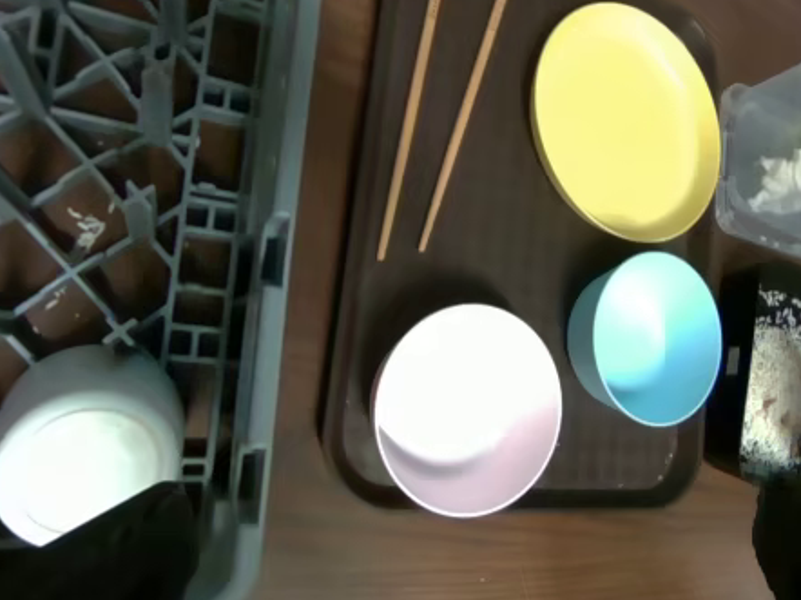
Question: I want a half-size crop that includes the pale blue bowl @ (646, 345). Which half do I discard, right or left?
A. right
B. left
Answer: B.

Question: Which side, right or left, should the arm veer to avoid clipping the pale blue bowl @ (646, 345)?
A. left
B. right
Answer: A.

